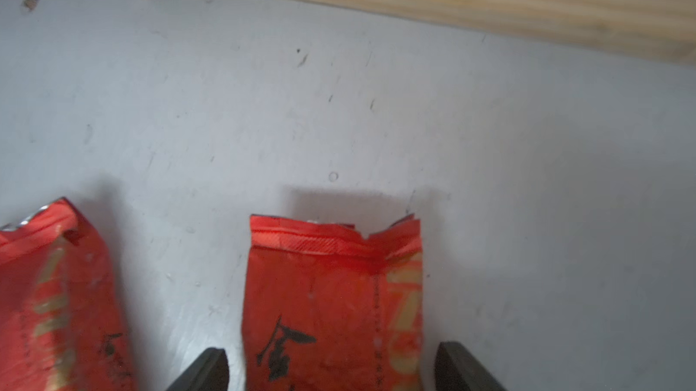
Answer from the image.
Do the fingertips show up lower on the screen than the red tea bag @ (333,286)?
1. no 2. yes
2
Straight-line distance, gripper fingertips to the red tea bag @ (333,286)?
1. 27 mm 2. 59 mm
1
